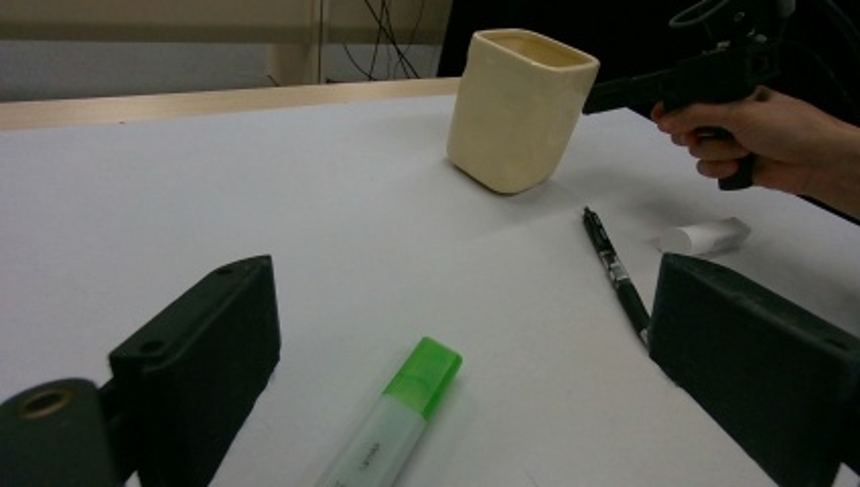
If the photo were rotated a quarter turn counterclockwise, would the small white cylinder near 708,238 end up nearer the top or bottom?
top
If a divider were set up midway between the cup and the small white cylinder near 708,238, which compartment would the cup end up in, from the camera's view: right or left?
left
